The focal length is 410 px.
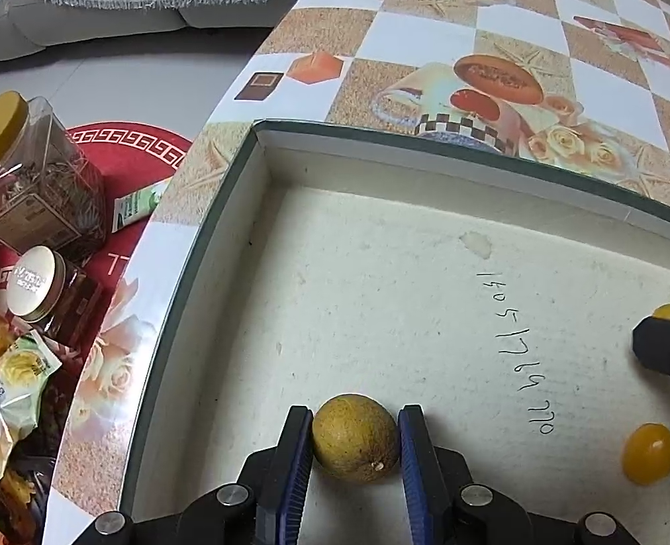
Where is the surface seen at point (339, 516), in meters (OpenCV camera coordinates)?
(0.001, 0.078, 0.114)

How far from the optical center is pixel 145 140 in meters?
0.471

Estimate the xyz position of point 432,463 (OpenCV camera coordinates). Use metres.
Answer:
(0.022, 0.043, 0.084)

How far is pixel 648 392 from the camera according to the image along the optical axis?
123 mm

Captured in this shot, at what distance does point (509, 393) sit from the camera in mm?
128

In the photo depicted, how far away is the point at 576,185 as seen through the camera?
13.2 centimetres

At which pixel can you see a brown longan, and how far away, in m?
(354, 447), 0.101 m

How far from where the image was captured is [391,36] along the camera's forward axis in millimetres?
224

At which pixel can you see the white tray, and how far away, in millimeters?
(419, 152), 142 millimeters

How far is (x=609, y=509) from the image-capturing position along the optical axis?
4.15 inches

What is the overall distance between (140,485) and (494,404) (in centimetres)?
11.9

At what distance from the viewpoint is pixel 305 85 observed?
0.205m

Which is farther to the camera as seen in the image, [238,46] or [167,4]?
[238,46]

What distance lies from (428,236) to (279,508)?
0.381 feet

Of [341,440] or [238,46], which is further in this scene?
[238,46]

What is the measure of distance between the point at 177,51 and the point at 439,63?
1269 mm

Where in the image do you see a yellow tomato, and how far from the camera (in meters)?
(651, 453), 0.100 meters

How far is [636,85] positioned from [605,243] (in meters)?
0.164

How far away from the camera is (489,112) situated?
192 mm

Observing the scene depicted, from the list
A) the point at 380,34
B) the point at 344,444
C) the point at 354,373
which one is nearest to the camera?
the point at 344,444
